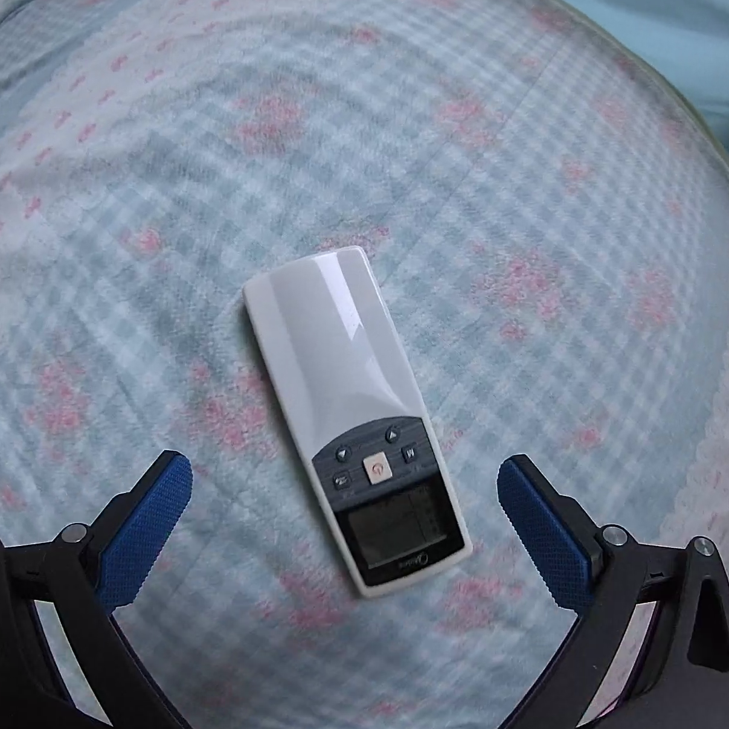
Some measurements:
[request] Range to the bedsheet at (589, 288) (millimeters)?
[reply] 180 mm
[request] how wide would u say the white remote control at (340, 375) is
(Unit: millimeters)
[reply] 56 mm
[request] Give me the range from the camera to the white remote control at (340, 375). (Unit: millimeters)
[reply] 150 mm
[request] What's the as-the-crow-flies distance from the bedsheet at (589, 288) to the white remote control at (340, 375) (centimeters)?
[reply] 15 cm
